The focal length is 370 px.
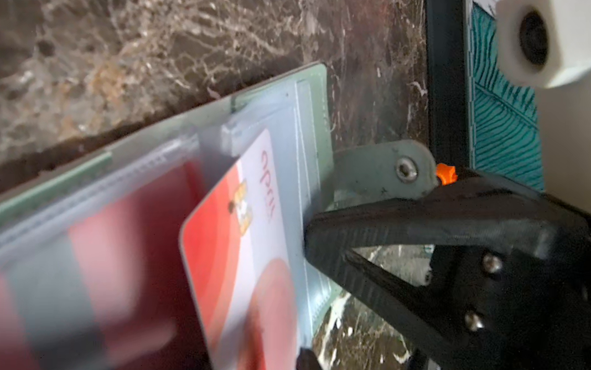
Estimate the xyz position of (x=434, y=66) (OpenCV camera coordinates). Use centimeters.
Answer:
(15.0, -12.3, 42.1)

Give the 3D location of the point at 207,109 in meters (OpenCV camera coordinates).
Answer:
(-0.025, -0.020, 0.100)

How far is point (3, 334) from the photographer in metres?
0.057

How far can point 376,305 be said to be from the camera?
151 mm

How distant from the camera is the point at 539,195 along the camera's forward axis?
16.5cm

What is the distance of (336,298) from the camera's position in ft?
0.647

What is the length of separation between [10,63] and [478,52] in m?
0.641

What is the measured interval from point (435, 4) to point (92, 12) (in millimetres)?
414

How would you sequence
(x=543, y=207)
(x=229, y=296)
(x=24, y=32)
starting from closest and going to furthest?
(x=24, y=32)
(x=229, y=296)
(x=543, y=207)

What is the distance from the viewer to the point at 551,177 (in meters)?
0.162

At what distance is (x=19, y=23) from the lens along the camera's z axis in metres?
0.061

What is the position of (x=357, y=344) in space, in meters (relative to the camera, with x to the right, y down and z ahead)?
(0.034, 0.086, 0.231)

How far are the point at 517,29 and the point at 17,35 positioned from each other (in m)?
0.160

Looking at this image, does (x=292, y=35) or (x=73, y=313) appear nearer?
(x=73, y=313)

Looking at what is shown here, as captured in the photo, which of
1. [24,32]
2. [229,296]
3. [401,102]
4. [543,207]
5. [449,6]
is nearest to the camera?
[24,32]

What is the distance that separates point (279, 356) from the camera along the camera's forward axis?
0.128 meters

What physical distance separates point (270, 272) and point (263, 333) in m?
0.017

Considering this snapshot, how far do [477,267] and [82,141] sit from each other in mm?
136

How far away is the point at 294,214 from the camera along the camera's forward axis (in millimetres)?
140

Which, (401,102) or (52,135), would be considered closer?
(52,135)

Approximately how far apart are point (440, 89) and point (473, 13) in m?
0.238

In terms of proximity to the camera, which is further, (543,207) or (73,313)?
(543,207)

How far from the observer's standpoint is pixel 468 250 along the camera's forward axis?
5.96 inches
